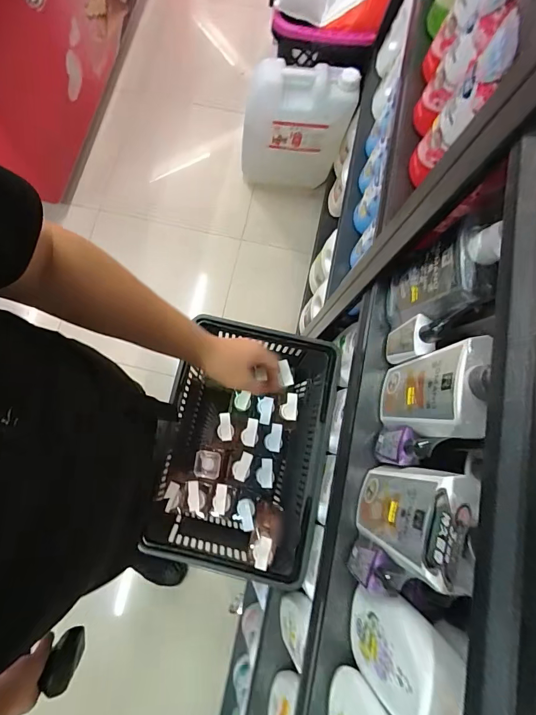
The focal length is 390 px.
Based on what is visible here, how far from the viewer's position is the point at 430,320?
1.721 feet

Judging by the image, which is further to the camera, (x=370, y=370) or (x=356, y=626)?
(x=370, y=370)

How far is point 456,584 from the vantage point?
1.172 feet

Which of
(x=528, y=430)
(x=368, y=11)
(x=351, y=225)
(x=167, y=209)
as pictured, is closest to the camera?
(x=528, y=430)

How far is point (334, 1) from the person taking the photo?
1.258m

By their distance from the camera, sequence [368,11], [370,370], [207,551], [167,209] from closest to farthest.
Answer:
1. [370,370]
2. [207,551]
3. [368,11]
4. [167,209]

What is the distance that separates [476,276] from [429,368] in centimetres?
11.3

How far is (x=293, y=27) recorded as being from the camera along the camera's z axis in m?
1.192

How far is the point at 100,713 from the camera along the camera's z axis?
1.380 metres

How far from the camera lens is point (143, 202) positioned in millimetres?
2034

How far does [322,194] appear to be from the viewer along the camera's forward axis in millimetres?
1602

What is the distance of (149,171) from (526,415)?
2.093 m

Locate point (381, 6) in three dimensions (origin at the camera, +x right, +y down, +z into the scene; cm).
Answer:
(32.0, -104.0, 117.4)

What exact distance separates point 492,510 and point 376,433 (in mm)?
290

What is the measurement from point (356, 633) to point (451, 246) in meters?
0.475

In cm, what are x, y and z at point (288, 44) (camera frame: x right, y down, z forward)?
(5.1, -101.2, 123.9)

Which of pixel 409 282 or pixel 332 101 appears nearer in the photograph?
pixel 409 282

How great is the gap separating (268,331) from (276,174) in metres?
0.988

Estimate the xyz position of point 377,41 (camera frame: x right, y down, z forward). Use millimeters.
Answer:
(314, -955, 1200)

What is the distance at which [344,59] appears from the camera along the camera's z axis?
1263 millimetres

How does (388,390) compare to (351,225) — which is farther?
(351,225)

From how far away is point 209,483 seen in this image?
2.691ft

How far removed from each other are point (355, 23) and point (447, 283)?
46.83 inches
